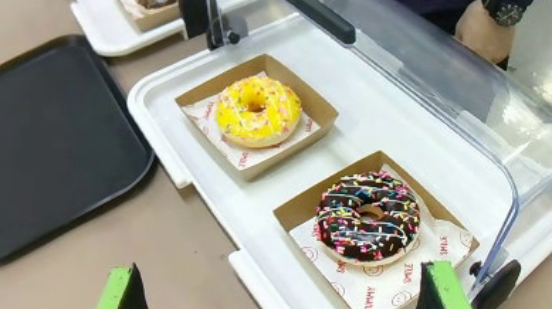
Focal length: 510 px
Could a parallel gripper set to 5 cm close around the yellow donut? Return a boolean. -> false
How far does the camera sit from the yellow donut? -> roughly 56.8 cm
